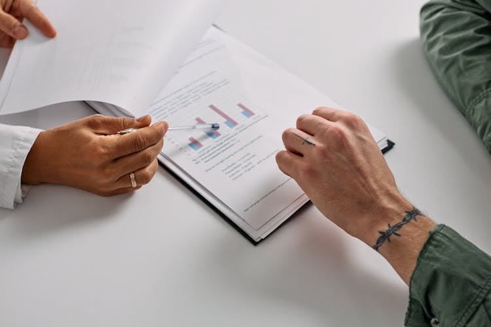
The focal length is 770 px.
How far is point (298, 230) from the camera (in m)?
0.860
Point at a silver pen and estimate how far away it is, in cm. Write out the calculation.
Location: (175, 128)
Opposite edges: (116, 133), (218, 125)
Span in the image = sqrt((218 - 116)^2 + (133 - 125)^2) = 102 px
Actual span: about 12.5 cm
Depth = focal length * actual span / span in the image = 770 * 12.5 / 102 = 94.4 cm
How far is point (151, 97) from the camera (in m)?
0.941
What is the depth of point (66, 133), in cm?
87.1
